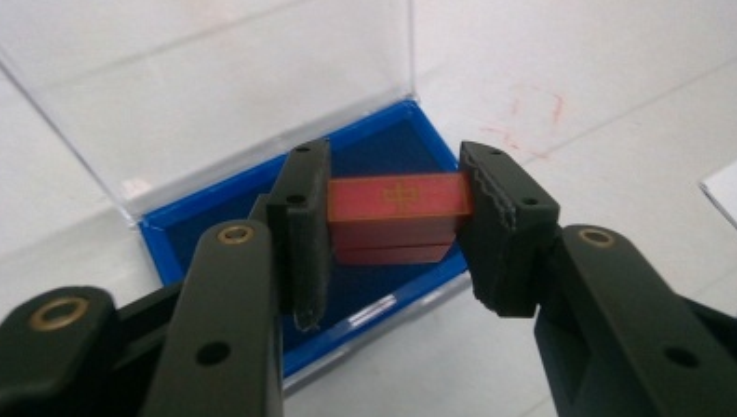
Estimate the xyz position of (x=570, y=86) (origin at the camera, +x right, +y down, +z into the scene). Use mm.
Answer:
(114, -69, 228)

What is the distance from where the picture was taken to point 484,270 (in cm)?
9.1

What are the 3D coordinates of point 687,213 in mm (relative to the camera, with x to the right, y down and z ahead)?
(160, 2, 202)

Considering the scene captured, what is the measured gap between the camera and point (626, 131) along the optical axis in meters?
0.219

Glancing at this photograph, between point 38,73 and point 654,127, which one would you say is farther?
point 654,127

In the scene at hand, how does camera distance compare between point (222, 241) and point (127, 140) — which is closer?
point (222, 241)

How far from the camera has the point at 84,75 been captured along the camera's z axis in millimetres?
202

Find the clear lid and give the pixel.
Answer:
[205,73]

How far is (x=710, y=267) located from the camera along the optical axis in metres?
0.191

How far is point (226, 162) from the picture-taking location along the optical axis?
0.191 metres

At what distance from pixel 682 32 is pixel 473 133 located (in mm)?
164

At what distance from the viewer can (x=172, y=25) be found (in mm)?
219

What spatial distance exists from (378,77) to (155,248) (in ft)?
0.454

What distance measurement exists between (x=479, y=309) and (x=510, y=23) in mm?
174

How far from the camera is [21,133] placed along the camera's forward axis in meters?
0.187

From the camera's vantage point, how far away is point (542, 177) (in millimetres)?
203

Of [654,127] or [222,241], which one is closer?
[222,241]

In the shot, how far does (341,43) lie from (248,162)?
8.8cm
